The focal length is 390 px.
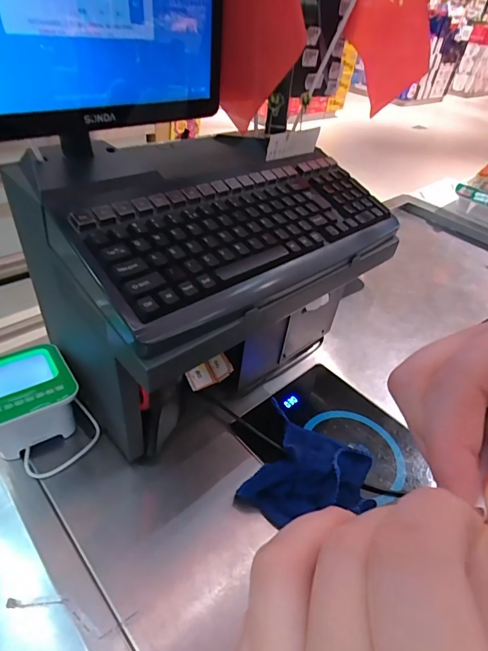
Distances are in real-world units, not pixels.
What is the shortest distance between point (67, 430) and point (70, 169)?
0.308m

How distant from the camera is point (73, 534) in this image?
15.79 inches

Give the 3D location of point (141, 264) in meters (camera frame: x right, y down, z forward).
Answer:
(-0.085, -0.050, 0.319)

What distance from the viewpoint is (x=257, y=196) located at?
0.427 meters

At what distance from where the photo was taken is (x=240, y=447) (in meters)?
0.507

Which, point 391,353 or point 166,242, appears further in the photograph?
point 391,353

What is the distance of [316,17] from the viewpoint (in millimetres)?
480

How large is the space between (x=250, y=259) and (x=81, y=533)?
33.3cm

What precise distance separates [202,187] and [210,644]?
438 mm

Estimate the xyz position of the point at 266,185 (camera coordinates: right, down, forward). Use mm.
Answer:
(26, -162, 446)

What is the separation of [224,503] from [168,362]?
0.227 m

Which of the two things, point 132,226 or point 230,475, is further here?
point 230,475

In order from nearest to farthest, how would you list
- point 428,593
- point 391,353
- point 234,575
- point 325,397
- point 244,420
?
1. point 428,593
2. point 234,575
3. point 244,420
4. point 325,397
5. point 391,353

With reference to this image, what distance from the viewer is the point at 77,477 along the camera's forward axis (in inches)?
17.56

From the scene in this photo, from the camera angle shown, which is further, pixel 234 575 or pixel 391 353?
pixel 391 353

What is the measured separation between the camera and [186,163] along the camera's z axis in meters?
0.441

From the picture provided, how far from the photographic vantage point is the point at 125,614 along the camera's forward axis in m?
0.355

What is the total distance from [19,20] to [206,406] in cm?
45.0

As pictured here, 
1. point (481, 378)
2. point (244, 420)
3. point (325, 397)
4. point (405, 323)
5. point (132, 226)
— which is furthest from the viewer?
point (405, 323)

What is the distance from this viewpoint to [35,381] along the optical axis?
1.557ft

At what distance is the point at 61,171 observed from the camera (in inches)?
14.53

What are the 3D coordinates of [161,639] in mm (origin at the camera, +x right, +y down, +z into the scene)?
(-74, 283, 346)

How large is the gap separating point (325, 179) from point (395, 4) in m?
0.231
